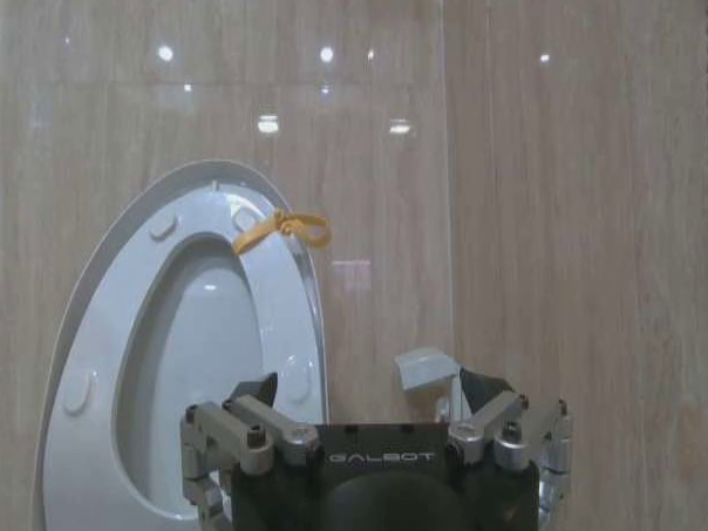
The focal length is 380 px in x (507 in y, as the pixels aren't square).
how far away is the surface at (287,46) from the camera in this shot
(a) 36.5 cm
(b) 94.8 cm
(c) 58.8 cm
(d) 22.6 cm
(b) 94.8 cm
For this image, is the lid at (177,354) less than 110 cm away from the camera?
(a) Yes
(b) No
(a) Yes
Given the surface at (644,133) and the surface at (198,290), return the one closer to the camera.
(a) the surface at (198,290)
(b) the surface at (644,133)
(b) the surface at (644,133)
